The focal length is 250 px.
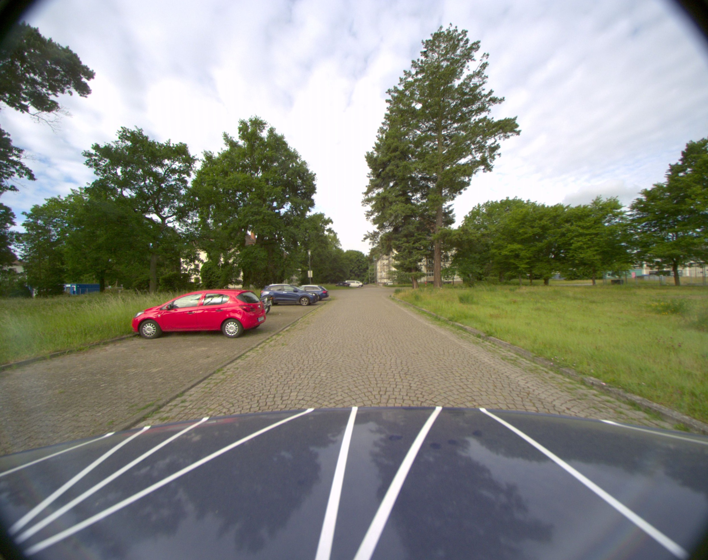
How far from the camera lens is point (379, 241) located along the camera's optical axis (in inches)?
1366

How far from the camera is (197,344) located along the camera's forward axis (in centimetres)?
733

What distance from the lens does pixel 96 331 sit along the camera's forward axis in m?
7.29

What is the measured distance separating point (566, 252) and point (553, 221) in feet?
13.8

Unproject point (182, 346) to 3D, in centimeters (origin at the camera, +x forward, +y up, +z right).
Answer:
(727, -184, -507)

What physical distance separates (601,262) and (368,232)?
87.9 ft

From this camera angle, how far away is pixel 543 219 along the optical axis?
1246 inches

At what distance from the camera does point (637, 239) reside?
80.7 ft

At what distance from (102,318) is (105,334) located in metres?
1.05

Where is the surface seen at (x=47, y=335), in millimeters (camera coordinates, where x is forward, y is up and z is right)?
(6932, -1474, -8574)

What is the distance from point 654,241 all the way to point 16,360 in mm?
35112

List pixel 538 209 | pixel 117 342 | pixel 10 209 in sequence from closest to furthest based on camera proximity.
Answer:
1. pixel 117 342
2. pixel 538 209
3. pixel 10 209

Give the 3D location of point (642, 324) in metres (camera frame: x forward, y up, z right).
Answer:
(8.06, -1.35, 9.31)

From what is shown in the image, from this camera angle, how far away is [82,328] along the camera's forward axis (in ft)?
23.6

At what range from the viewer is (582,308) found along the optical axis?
36.7 ft

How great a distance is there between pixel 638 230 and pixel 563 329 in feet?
83.2

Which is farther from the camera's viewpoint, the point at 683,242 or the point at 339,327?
the point at 683,242

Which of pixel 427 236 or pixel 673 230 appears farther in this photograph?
pixel 427 236

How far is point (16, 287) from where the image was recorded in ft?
103

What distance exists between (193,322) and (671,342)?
39.8 ft

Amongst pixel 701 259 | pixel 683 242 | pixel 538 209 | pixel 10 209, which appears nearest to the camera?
pixel 683 242

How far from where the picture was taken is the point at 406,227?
28.5 metres

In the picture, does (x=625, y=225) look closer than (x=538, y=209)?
Yes
